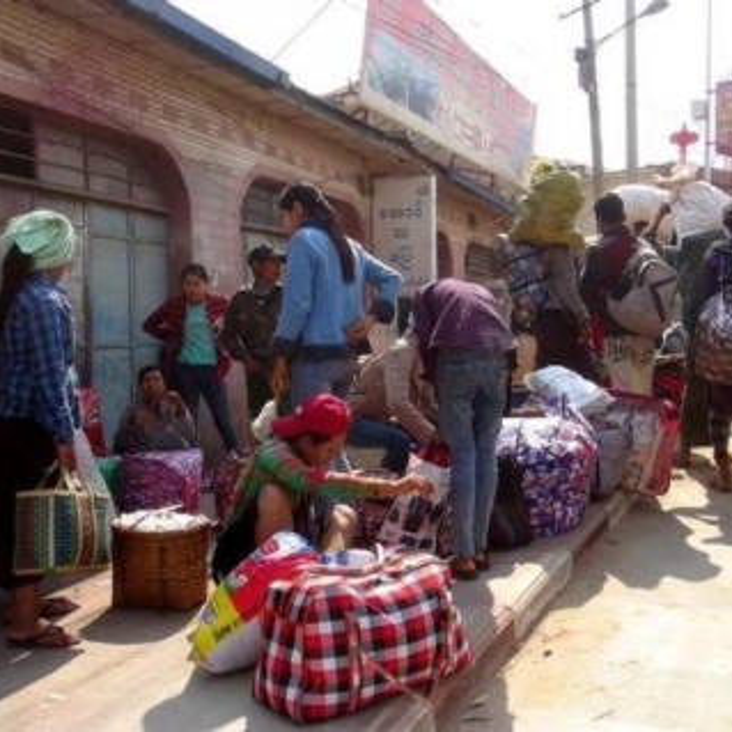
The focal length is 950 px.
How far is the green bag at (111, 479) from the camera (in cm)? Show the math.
Opposite edges: (112, 455), (120, 510)
True size ≈ 31.5 cm
Apparent size = √((120 - 112)² + (510 - 455)²) = 56 px
Distance = focal length × true size / apparent size = 950 × 31.5 / 56 = 534.4 cm
